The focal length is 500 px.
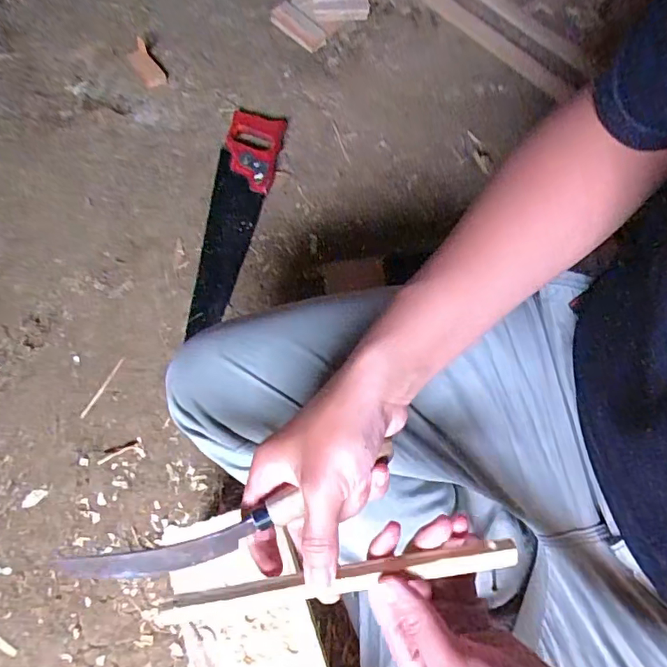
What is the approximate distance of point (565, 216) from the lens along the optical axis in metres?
0.32

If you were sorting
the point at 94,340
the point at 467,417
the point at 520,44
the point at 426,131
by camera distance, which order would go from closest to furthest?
the point at 467,417 < the point at 94,340 < the point at 426,131 < the point at 520,44

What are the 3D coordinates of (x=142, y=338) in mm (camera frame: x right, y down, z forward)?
(-269, 7, 712)

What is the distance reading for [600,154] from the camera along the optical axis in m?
0.31

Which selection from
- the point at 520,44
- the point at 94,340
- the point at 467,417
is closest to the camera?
the point at 467,417

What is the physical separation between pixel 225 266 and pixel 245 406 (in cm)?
36.1

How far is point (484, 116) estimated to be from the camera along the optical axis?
2.700 feet

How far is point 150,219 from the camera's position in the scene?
776 mm

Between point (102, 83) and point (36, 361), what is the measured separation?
1.664ft

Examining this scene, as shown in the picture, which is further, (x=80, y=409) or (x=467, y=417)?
(x=80, y=409)

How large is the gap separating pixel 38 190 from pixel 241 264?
37.5 cm

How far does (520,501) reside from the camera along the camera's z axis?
16.52 inches

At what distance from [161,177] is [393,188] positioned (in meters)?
0.37

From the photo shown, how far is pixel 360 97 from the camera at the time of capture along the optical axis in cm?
83.9

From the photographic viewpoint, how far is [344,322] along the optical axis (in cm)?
44.0

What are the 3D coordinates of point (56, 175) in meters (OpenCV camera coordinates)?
(-0.454, -0.259, 0.828)

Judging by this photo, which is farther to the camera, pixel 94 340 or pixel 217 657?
pixel 94 340

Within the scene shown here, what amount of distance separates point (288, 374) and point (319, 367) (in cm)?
2.7

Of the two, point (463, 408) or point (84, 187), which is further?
point (84, 187)

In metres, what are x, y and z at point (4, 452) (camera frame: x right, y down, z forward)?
(-0.436, 0.157, 0.668)

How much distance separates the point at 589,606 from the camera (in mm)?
387

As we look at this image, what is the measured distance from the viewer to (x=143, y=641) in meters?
0.58

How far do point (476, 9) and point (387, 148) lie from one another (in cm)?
45.6
